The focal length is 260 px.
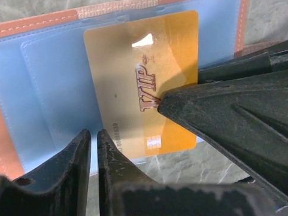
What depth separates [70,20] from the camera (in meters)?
0.12

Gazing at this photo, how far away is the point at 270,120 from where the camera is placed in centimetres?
12.3

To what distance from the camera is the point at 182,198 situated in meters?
0.04

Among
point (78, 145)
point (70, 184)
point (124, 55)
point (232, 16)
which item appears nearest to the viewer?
point (70, 184)

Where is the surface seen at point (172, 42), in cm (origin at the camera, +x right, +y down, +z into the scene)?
(1.4, -3.2, 13.0)

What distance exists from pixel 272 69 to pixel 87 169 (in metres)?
0.11

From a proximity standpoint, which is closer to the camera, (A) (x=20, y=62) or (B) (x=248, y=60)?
(A) (x=20, y=62)

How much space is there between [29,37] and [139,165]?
0.381 feet

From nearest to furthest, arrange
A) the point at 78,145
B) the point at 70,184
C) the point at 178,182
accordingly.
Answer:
the point at 70,184, the point at 78,145, the point at 178,182

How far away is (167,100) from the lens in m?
0.14

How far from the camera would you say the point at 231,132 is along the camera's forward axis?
131mm

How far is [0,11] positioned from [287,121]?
0.13 meters

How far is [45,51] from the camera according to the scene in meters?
0.12

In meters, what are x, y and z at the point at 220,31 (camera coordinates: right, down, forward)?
(0.045, -0.046, 0.164)

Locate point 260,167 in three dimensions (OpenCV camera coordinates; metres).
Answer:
(0.054, 0.028, 0.132)

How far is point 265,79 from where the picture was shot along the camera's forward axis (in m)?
0.12

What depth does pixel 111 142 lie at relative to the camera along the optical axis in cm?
11.8

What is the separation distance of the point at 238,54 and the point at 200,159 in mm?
85

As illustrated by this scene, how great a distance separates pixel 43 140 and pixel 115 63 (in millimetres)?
60

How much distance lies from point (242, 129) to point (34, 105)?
0.340ft

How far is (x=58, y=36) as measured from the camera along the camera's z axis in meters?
0.12

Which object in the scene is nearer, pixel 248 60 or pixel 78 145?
pixel 78 145

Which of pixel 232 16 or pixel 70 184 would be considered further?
pixel 232 16
